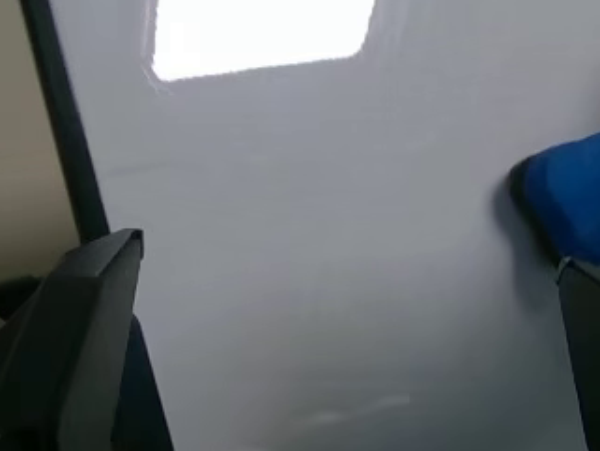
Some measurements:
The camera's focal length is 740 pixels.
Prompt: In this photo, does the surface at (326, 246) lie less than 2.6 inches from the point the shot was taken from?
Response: Nope.

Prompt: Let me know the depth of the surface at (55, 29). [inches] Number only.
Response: 4.8

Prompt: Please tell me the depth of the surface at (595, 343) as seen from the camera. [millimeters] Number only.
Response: 109

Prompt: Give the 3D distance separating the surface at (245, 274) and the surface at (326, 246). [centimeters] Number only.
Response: 1.9

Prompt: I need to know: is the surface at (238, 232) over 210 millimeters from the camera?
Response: Nope.

